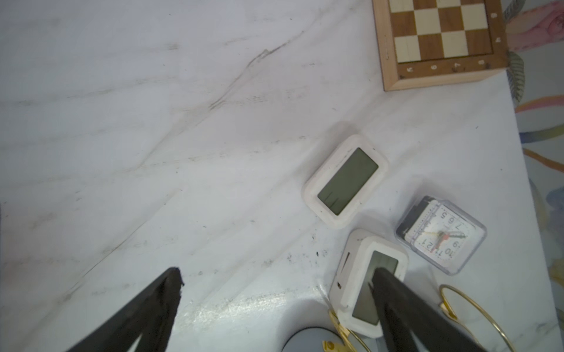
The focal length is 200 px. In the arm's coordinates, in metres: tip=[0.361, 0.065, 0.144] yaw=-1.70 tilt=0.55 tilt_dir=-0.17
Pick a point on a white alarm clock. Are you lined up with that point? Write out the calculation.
White alarm clock: at (371, 252)
Spot straight below the gripper: (273, 227)
Gap right in the image ≈ 0.097 m
Gap up in the image ≈ -0.018 m
Image right, in the arm's axes = (cos(yaw), sin(yaw)) = (cos(-1.70), sin(-1.70)) = (-0.129, -0.992)
Image up, in the arm's axes = (-sin(yaw), cos(yaw)) = (0.992, -0.129)
Move = gap right * image right + gap up * image up = 0.097 * (-0.129, -0.992) + (-0.018) * (0.992, -0.129) = (-0.030, -0.094) m
Target = tip + move = (0.361, 0.065) + (-0.030, -0.094) = (0.331, -0.029) m
Length of the move = sqrt((-0.030)^2 + (-0.094)^2) = 0.099 m
Lined up (within 0.02 m)? 0.099 >= 0.02, so no
